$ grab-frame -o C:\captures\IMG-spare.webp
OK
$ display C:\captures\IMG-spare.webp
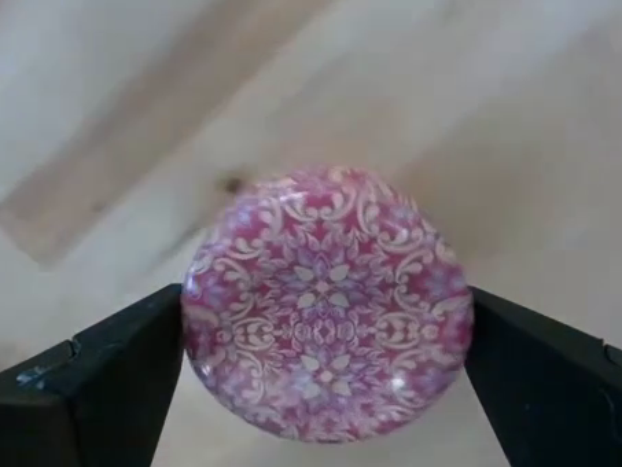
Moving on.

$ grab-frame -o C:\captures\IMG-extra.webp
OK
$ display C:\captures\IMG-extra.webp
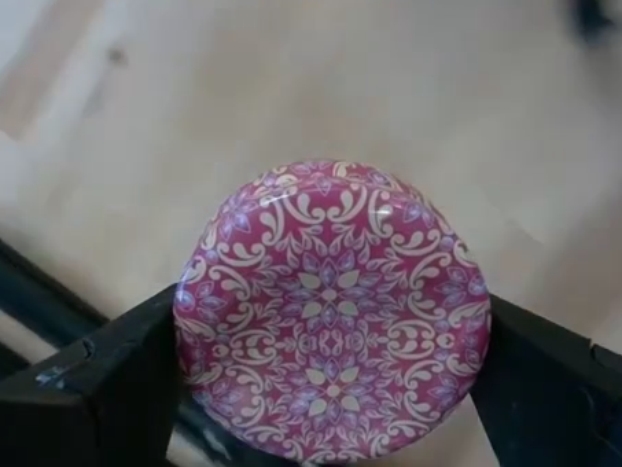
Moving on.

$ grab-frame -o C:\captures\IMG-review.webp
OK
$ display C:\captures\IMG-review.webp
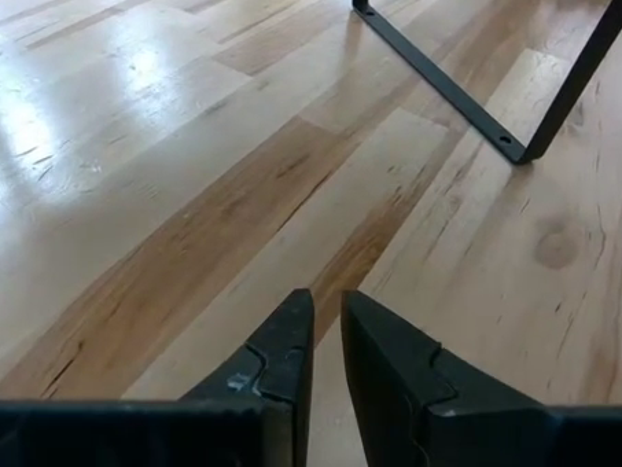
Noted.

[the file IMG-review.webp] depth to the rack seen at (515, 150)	28.0 cm
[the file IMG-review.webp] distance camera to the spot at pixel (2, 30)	30.7 cm
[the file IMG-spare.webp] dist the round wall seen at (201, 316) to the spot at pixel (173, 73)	6.7 cm
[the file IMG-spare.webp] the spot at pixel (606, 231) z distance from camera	12.6 cm
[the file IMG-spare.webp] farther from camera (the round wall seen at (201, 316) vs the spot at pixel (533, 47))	the spot at pixel (533, 47)
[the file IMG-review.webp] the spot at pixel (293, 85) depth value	30.4 cm
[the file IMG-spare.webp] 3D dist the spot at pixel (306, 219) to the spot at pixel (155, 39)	6.9 cm
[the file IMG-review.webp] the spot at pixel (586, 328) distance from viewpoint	20.0 cm
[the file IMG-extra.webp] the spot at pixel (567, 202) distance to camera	20.8 cm
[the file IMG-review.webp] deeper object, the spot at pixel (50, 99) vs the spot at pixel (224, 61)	the spot at pixel (224, 61)
